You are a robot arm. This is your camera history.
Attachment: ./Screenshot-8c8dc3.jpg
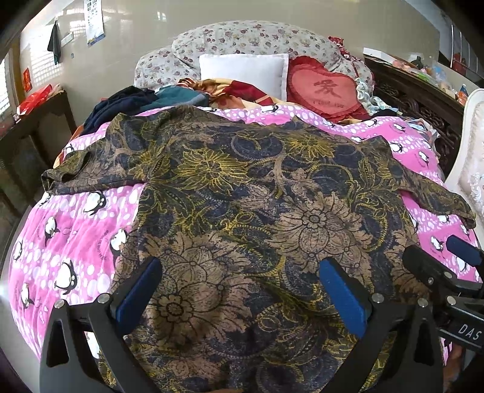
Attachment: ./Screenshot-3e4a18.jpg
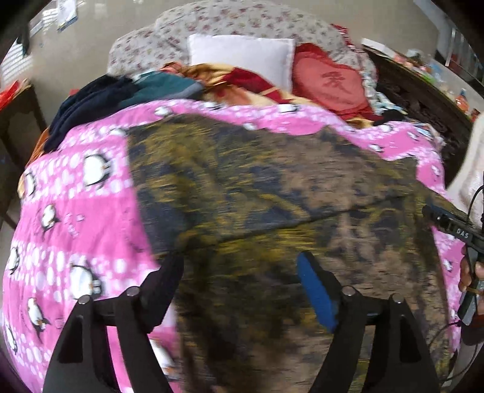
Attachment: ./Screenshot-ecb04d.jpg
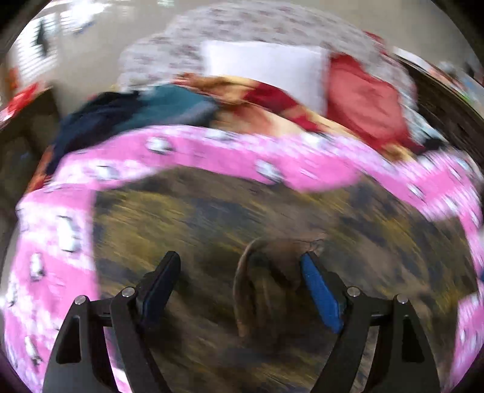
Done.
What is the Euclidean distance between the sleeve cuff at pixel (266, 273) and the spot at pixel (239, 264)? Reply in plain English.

It comes to 2.0 cm.

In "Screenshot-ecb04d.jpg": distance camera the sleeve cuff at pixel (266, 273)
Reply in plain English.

Its depth is about 12.5 cm.

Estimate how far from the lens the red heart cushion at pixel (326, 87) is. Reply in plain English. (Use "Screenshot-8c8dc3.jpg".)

I'd say 63.6 cm.

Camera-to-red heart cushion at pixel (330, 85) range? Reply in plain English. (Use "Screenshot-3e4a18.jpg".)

It's about 55.6 cm away.

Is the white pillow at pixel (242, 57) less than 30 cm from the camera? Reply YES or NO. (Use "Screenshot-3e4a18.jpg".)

NO.

